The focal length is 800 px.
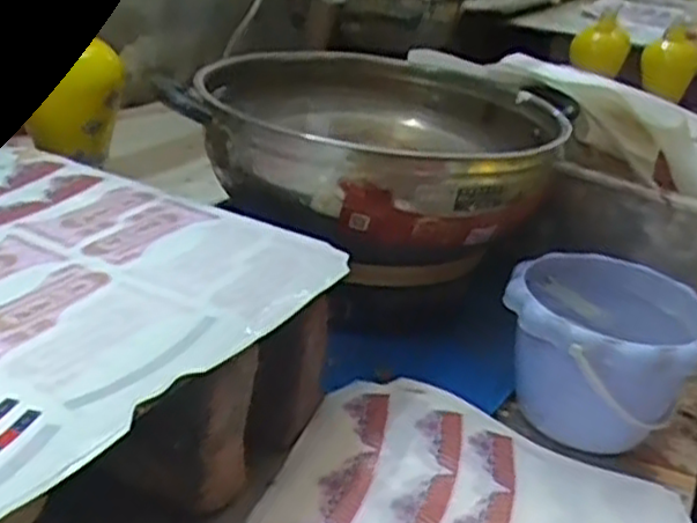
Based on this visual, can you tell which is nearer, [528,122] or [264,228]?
[264,228]

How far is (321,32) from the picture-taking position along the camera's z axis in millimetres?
1247

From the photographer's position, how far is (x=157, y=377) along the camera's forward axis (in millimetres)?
417

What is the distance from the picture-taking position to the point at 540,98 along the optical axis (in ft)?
2.516

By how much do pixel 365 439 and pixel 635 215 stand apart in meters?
0.402

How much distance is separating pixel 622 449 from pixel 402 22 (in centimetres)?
86.6

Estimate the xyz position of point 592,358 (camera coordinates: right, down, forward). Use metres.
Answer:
(0.171, 0.068, 0.563)

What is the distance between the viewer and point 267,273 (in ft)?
1.726

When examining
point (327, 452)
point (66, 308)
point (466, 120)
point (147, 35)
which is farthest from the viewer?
point (147, 35)

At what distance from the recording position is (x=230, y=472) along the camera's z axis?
0.506m

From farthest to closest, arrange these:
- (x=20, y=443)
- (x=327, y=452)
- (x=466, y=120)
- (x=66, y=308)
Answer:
(x=466, y=120)
(x=327, y=452)
(x=66, y=308)
(x=20, y=443)

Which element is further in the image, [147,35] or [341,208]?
[147,35]

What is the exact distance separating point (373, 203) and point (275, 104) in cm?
41.9

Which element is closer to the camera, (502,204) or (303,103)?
(502,204)

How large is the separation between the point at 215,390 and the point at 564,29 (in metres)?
1.787

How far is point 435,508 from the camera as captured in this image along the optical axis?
543 millimetres

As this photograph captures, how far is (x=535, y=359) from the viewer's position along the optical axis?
0.602 metres

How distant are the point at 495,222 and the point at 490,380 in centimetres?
15.8

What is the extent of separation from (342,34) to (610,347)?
835 mm

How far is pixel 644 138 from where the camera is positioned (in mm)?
831

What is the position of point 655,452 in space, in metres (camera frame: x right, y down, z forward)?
(0.246, 0.153, 0.644)

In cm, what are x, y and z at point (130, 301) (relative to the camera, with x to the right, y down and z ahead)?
(-13.1, 2.4, 48.2)

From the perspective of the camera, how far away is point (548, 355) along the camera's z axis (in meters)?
0.586
